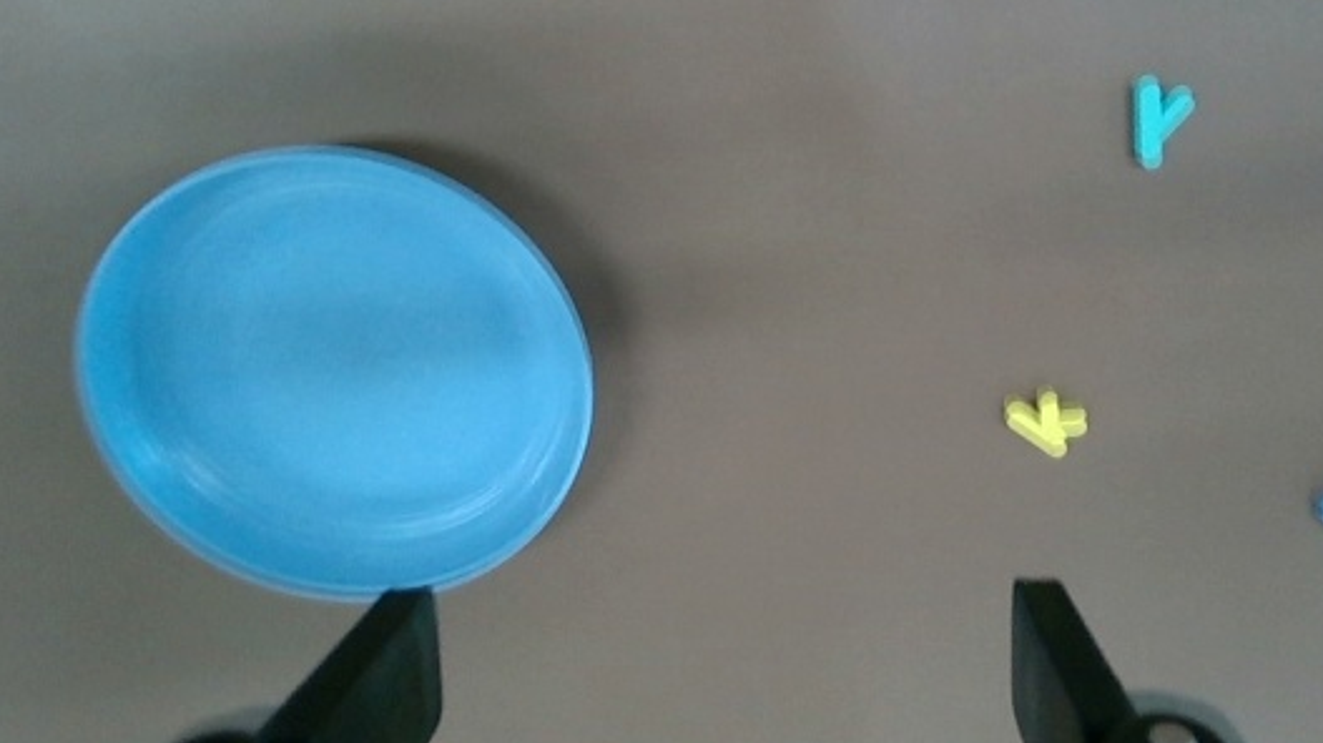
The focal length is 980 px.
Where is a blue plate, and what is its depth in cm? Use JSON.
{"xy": [335, 367], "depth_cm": 40.8}
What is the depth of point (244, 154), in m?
0.383
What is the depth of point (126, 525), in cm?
42.9
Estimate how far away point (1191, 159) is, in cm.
40.8
